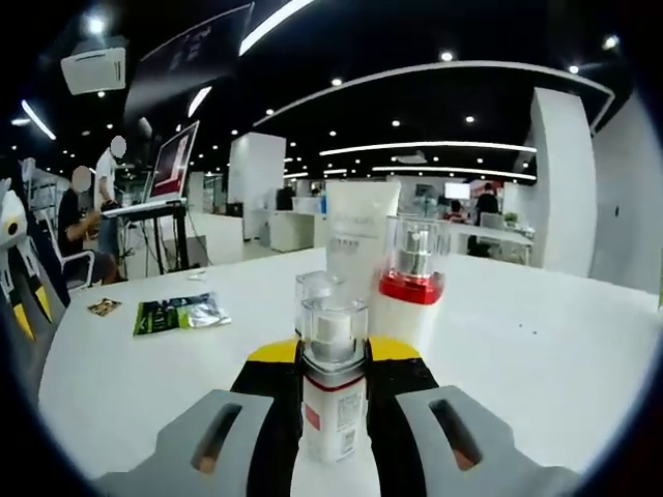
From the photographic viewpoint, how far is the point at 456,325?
0.966 feet

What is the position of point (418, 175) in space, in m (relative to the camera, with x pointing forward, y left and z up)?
(5.226, -2.204, 1.802)

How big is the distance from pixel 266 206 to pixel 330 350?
4.43 metres

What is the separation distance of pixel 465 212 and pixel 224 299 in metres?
4.94

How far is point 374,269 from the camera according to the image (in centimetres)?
13.7

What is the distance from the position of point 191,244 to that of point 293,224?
6.974ft

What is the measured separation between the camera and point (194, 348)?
0.21 m

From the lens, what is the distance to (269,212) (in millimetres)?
4051

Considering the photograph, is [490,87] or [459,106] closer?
[490,87]

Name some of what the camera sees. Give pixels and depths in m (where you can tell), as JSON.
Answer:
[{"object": "white desk", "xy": [539, 343]}, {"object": "red-collared bottle", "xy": [412, 285], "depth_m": 0.115}, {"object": "small bottle", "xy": [334, 389], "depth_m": 0.084}, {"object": "white tube", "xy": [362, 236], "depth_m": 0.141}, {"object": "clear-capped bottle", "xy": [315, 290]}]

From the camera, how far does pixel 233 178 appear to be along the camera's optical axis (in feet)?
14.96

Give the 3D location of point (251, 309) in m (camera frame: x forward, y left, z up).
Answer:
(0.334, 0.136, -0.107)

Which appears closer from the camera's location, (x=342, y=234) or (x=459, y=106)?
(x=342, y=234)

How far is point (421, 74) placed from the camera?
2098 millimetres

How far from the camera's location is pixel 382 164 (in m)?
5.55

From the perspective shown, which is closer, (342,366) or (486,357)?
(342,366)

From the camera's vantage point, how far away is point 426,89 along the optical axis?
2454 millimetres
